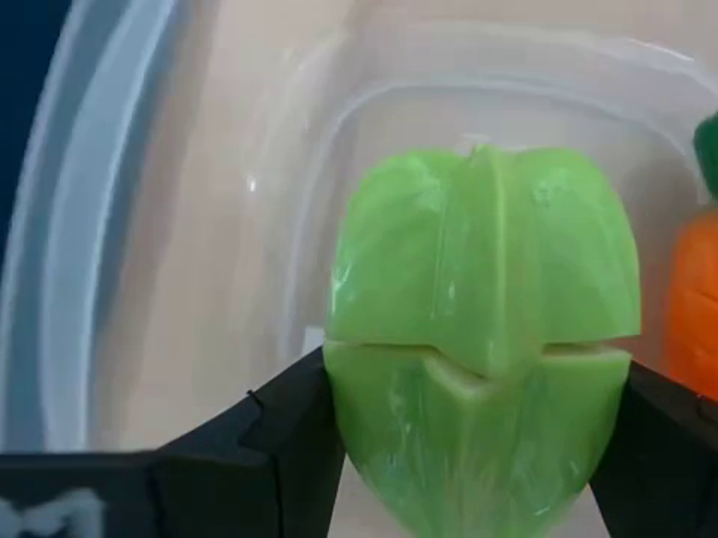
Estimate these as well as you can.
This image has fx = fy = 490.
I need to know if the point at [624, 374] is closer than 10 centimeters to the camera. Answer yes or no.
yes

Work out how far the point at [320, 145] is from the camera's viewpoint.
13.1 centimeters

In this picture, how far from the camera is the point at [332, 464]?
8.3 centimeters

How much distance separates the camera from the point at [567, 48]?
12.4 centimeters

Estimate depth: the point at [678, 508].
6.0 centimeters

What is the true 3D distance from the point at [567, 48] to the point at [569, 223]?
7.9 centimeters

Judging from the image, how far is the point at [624, 374] from the point at [519, 181]?
3.6 centimeters

what is distance of the point at [519, 181] to the camera
7.1 centimeters

